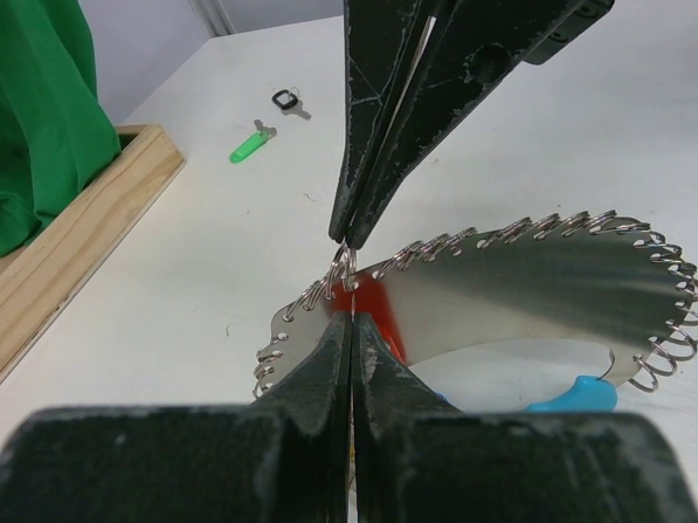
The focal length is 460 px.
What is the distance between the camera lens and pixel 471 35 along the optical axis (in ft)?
0.293

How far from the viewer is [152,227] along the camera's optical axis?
0.447 metres

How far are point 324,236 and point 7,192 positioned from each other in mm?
386

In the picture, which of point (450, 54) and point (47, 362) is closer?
point (450, 54)

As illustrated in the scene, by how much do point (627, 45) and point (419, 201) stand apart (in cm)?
24.4

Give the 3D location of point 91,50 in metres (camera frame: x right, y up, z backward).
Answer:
(-0.239, 0.196, -0.426)

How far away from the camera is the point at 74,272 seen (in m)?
0.412

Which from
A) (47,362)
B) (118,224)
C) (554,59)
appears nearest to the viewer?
(47,362)

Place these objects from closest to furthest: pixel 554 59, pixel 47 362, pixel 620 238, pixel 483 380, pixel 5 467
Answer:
pixel 5 467 < pixel 620 238 < pixel 483 380 < pixel 47 362 < pixel 554 59

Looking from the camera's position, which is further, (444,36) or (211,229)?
(211,229)

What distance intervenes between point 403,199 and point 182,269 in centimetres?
19.4

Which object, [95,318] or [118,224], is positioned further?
[118,224]

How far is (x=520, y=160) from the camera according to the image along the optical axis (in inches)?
13.44

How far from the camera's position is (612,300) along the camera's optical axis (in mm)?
163

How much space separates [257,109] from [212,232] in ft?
0.660

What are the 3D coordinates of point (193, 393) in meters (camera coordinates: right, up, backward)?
(-0.102, -0.087, -0.300)

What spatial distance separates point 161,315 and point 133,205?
153 mm

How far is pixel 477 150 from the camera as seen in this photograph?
0.366 m

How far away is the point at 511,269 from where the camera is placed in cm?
15.9

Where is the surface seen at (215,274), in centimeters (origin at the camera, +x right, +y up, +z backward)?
(-10.8, -1.0, -37.1)

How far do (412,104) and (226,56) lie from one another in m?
0.673

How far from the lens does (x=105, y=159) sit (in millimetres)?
430

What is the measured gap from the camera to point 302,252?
1.165ft
